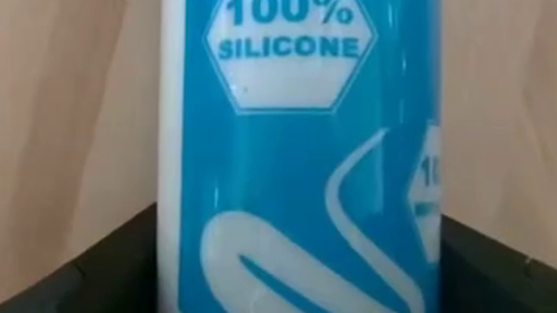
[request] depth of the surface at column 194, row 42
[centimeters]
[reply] I'd estimate 6.9 centimeters.
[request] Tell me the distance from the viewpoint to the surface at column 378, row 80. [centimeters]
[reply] 6.7 centimeters.
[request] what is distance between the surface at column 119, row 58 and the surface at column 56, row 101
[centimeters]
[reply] Estimated: 1.5 centimeters.
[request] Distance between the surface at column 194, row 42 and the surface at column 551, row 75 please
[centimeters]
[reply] Somewhere around 7.1 centimeters.
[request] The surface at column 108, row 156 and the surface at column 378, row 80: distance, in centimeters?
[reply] 5.4 centimeters or so.
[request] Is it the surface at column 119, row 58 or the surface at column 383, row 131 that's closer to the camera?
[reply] Should be the surface at column 383, row 131.
